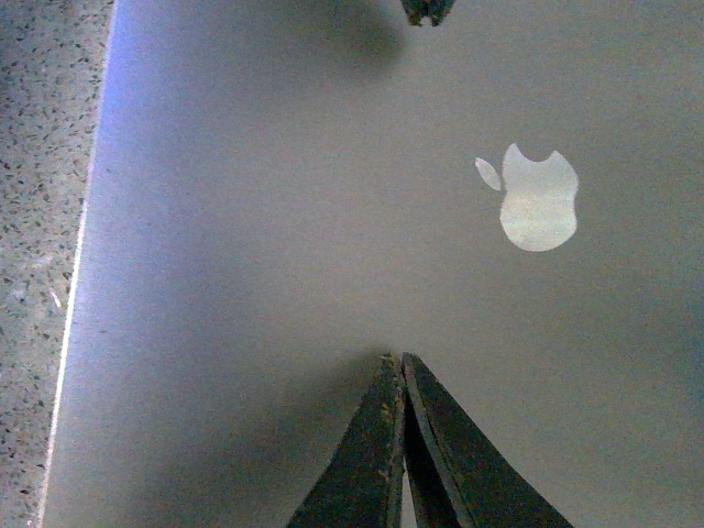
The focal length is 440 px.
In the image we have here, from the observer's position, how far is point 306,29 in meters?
0.104

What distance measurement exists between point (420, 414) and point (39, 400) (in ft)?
0.501

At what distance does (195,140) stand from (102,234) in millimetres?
29

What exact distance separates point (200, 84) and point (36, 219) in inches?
4.53

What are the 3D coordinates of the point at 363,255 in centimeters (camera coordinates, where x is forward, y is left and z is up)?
(10.2, -0.2, 0.3)

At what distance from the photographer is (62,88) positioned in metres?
0.171

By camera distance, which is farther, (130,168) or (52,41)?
(52,41)

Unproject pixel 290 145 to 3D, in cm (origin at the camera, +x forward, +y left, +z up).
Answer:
(10.0, 1.4, 2.8)

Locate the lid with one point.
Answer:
(276, 220)

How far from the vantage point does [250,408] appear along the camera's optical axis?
3.67 inches

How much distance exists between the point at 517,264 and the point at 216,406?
8.2 centimetres

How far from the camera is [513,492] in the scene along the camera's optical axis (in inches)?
2.41

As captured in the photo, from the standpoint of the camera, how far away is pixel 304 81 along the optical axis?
101mm

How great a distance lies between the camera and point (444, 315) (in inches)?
4.29

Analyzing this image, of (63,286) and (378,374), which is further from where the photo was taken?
(63,286)

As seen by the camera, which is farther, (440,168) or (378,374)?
(440,168)

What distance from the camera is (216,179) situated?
0.321 ft

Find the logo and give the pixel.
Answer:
[538,198]

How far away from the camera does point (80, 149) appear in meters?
0.169
